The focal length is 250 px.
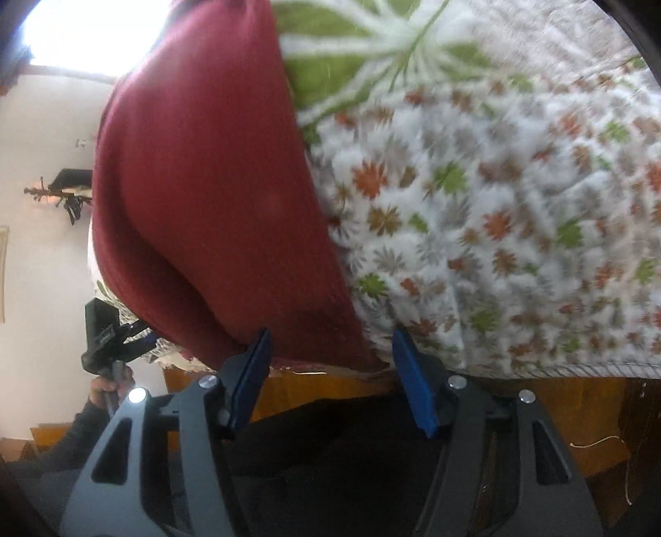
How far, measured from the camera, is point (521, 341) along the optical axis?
0.10m

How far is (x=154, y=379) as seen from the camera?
2.06 meters

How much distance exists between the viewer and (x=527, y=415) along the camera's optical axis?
0.164 ft

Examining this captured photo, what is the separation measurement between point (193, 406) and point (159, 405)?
0.72 inches

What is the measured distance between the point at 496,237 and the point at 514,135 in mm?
46

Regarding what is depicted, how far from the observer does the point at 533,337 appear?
0.319 ft

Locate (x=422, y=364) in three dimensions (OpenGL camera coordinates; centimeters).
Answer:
(3.6, -3.8, -9.3)

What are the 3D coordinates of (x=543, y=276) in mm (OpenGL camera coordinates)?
(94, -2, -85)

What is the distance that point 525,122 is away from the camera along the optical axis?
0.220 ft

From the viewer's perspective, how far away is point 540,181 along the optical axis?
0.08 m

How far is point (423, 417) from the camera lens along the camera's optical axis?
2.84 inches

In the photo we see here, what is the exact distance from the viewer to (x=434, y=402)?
2.79 inches

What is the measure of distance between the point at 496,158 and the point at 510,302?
0.217ft

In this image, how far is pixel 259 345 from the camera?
4.19 inches

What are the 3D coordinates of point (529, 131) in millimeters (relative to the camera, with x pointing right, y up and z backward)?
(80, 58, -68)
